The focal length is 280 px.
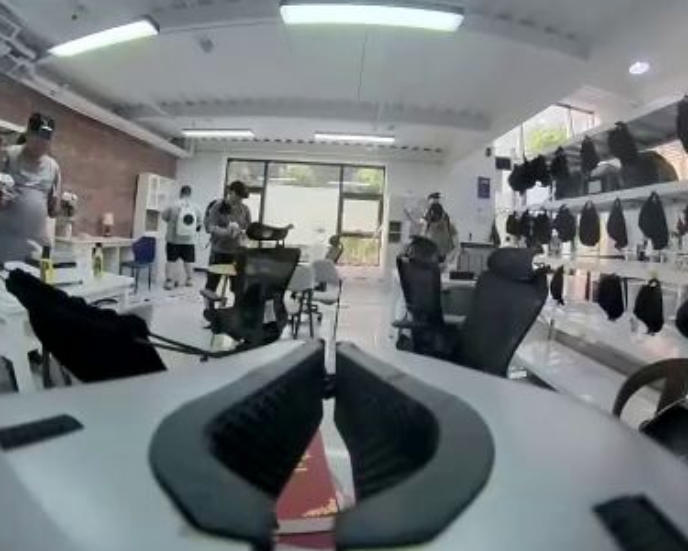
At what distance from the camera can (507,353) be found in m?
1.174

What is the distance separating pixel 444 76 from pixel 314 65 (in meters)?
1.415

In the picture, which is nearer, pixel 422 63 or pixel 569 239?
pixel 569 239

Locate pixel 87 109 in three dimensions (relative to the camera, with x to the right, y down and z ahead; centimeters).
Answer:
(-342.0, -196.0, 233.9)

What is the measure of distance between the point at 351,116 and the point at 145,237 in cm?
357.3

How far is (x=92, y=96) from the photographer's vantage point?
261.8 centimetres

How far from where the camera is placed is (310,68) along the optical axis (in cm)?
235.9

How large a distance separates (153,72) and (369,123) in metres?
3.006

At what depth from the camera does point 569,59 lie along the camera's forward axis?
1550 mm

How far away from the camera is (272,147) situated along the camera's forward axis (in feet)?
13.393

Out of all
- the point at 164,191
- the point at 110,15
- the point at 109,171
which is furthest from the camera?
the point at 164,191

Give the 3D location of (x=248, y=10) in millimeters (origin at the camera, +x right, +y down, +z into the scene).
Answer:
(-712, -1901, 1358)

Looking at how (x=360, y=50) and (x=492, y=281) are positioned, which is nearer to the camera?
(x=492, y=281)

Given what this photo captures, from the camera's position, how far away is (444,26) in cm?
123.7

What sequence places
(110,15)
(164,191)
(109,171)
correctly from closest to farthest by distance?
1. (110,15)
2. (109,171)
3. (164,191)

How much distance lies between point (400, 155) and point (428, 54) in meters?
2.299

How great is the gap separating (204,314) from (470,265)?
444.7 centimetres

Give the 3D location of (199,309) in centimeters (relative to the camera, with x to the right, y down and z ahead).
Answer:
(-180.4, 48.5, 329.4)

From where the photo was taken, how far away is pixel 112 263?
3.368 meters

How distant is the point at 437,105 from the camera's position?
9.968ft

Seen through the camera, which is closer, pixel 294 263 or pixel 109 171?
pixel 294 263

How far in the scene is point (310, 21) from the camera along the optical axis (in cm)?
126.2

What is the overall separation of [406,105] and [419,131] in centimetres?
71.7
